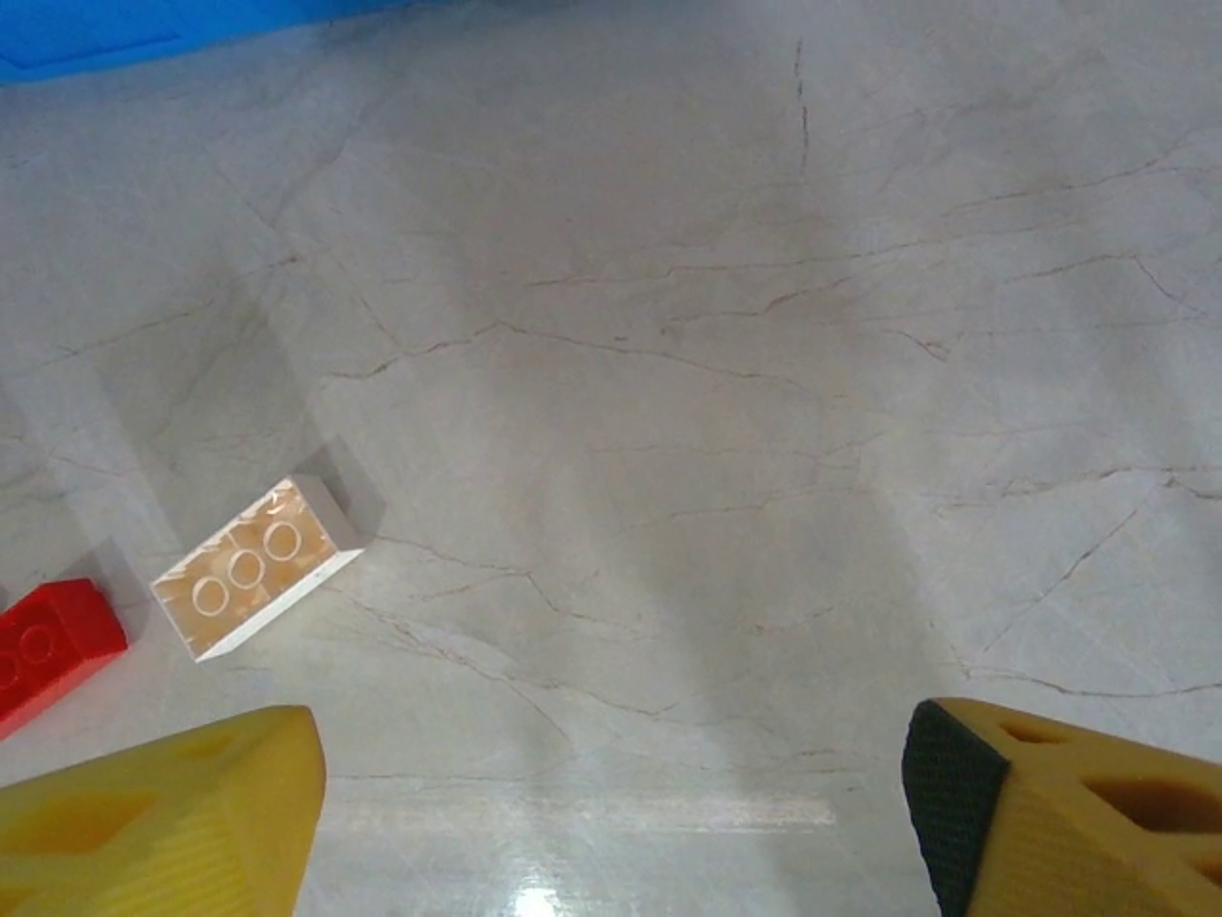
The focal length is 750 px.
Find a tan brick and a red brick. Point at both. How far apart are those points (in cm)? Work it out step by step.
Tan brick: at (256, 566), depth ~ 24.8 cm
Red brick: at (48, 650), depth ~ 25.9 cm
Offset in the image plane ~ 8.4 cm
Depth offset = 25.9 - 24.8 = 1.1 cm
Distance = sqrt(offset in the image plane**2 + depth offset**2) = sqrt(8.4**2 + 1.1**2) = 8.5 cm
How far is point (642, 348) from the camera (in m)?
0.252
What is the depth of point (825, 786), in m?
0.238
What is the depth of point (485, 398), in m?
0.260
